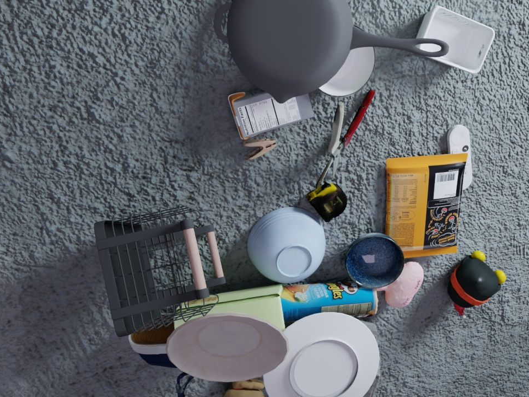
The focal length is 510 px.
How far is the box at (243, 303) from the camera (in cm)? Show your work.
Opposite edges: (209, 310), (285, 327)
Physical span ≈ 13.5 cm
Span in pixels = √((285 − 209)² + (327 − 310)²) = 78 px
Distance = focal length × physical span / span in pixels = 510 × 13.5 / 78 = 88.3 cm
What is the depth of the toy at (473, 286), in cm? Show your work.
Opposite edges: (459, 313), (502, 270)
Physical span ≈ 13.1 cm
Span in pixels = √((502 − 459)² + (313 − 270)²) = 61 px
Distance = focal length × physical span / span in pixels = 510 × 13.1 / 61 = 109.5 cm
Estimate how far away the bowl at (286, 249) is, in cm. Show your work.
Opposite edges: (247, 245), (325, 245)
Physical span ≈ 14.5 cm
Span in pixels = 325 − 247 = 78 px
Distance = focal length × physical span / span in pixels = 510 × 14.5 / 78 = 94.8 cm
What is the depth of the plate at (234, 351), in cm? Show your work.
Opposite edges: (166, 347), (287, 347)
Physical span ≈ 19.2 cm
Span in pixels = 287 − 166 = 121 px
Distance = focal length × physical span / span in pixels = 510 × 19.2 / 121 = 80.9 cm
